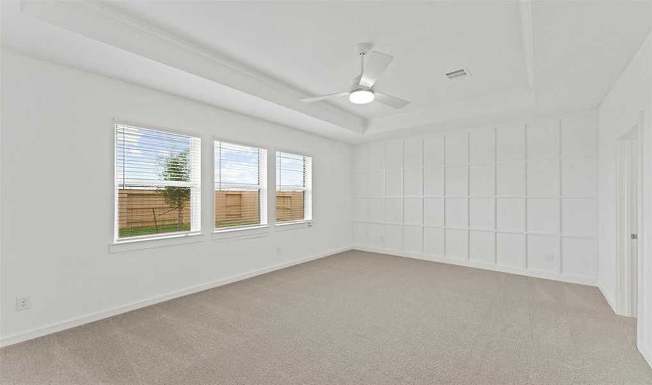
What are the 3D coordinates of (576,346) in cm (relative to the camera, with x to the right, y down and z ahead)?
(215, 132, 250)

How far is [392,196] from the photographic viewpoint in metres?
6.35

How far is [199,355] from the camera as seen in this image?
2377mm

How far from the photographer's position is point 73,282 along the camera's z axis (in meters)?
2.91

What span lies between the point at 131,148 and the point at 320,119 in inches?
104

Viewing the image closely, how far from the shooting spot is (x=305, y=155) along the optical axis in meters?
5.71

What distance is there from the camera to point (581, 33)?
224 cm

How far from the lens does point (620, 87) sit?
305cm

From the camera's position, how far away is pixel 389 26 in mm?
2611

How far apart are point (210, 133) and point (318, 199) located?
262 centimetres

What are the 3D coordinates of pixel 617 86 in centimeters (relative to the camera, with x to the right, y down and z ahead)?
(317, -115, 316)

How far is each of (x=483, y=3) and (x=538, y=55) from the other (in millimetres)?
782

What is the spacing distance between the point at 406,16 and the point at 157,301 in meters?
4.04

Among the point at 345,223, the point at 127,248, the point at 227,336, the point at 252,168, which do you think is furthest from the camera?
the point at 345,223

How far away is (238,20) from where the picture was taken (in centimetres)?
254

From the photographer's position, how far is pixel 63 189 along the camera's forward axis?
2.86 metres

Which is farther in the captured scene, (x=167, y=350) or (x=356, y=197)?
(x=356, y=197)

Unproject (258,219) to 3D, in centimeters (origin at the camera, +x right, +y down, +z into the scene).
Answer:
(-115, 45, 491)

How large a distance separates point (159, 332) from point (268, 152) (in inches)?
120

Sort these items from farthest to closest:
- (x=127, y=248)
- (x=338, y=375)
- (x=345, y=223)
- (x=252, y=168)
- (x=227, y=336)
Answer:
1. (x=345, y=223)
2. (x=252, y=168)
3. (x=127, y=248)
4. (x=227, y=336)
5. (x=338, y=375)

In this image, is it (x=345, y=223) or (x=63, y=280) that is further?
(x=345, y=223)

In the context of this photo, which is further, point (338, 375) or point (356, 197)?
point (356, 197)

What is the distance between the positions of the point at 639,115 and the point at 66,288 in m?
5.48
